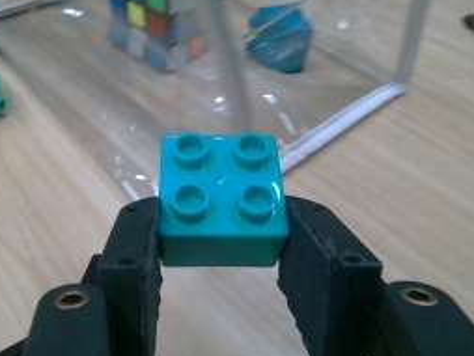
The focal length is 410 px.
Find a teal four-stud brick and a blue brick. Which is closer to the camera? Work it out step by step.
Teal four-stud brick: at (221, 200), depth ≈ 8.9 cm
Blue brick: at (278, 36), depth ≈ 27.4 cm
Comparison: 8.9 < 27.4
Answer: teal four-stud brick
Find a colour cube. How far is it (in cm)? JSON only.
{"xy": [159, 12], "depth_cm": 23.9}
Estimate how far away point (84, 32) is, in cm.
29.9
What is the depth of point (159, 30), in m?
0.247
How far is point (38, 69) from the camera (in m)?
0.266
